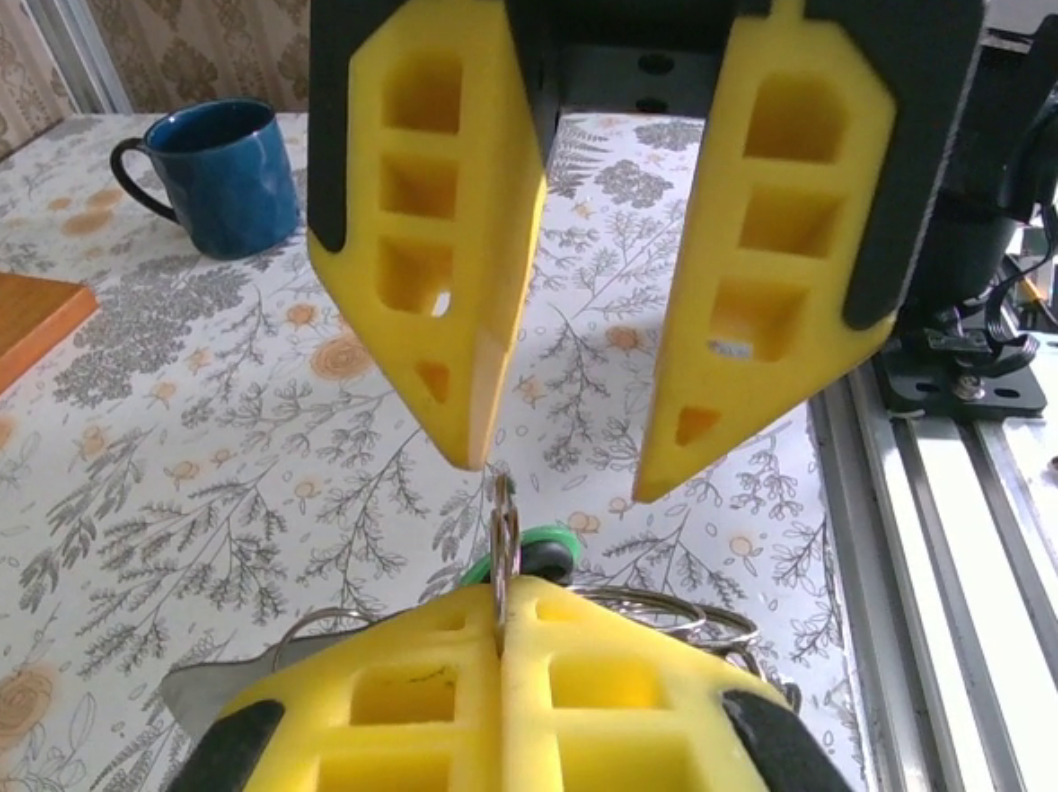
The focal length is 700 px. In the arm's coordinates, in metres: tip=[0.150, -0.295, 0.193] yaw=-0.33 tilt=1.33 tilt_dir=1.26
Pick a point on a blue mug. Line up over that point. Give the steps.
Blue mug: pixel (218, 153)
Going straight down, the gripper lands: below the picture
Offset right in the picture ≈ -0.183 m
Offset up in the picture ≈ 0.373 m
Picture right, in the arm's axes = (cos(yaw), sin(yaw)) = (cos(-0.33), sin(-0.33)) = (0.946, -0.324)
Picture up, in the arm's axes = (-sin(yaw), cos(yaw)) = (0.324, 0.946)
Move = offset right * picture right + offset up * picture up = -0.183 * (0.946, -0.324) + 0.373 * (0.324, 0.946) = (-0.052, 0.412) m
Target = tip + move = (0.150, -0.295) + (-0.052, 0.412) = (0.098, 0.117) m
Length of the move = sqrt((-0.052)^2 + 0.412^2) = 0.415 m
Lined up before moving (within 0.02 m)? 0.415 >= 0.02, so no
